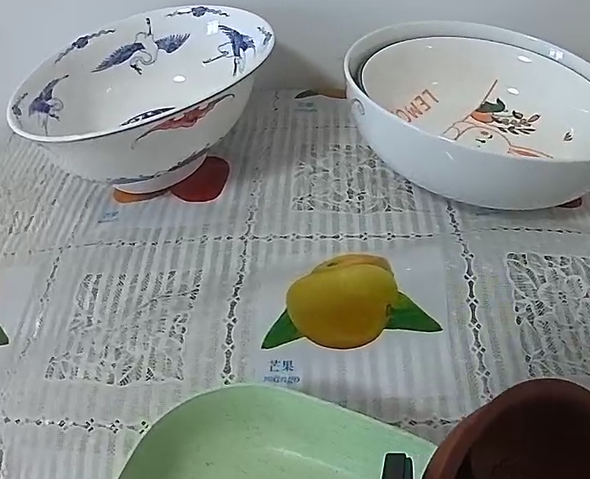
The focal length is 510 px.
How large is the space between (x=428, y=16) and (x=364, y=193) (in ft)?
0.586

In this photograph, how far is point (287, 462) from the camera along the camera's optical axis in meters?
0.183

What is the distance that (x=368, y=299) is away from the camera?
248 millimetres

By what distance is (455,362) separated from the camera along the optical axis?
0.747 ft

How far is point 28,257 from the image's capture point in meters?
0.303

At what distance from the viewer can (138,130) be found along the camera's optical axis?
252 millimetres

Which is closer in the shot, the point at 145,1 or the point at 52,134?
the point at 52,134

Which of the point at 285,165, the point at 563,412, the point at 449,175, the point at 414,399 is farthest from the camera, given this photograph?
the point at 285,165

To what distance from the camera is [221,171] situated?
34.5 centimetres

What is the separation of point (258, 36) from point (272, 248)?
0.148m

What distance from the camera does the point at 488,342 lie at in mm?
233

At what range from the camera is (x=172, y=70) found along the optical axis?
37.9cm

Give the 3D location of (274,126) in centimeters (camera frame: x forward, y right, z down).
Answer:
(38.0, -1.8, -8.6)

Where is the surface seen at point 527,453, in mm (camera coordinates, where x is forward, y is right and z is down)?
(109, 58, 54)

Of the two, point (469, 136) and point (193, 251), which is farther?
point (469, 136)

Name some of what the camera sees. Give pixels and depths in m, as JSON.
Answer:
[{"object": "blue-patterned bowl", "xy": [145, 100], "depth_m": 0.378}]

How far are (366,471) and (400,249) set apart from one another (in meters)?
0.135

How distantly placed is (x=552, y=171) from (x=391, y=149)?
0.289 ft
